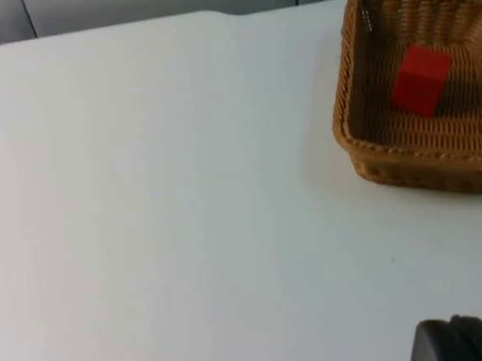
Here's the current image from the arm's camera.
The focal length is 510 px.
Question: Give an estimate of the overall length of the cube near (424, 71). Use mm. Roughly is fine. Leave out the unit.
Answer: 70

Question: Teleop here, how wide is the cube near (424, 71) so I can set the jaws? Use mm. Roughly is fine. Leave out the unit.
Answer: 49

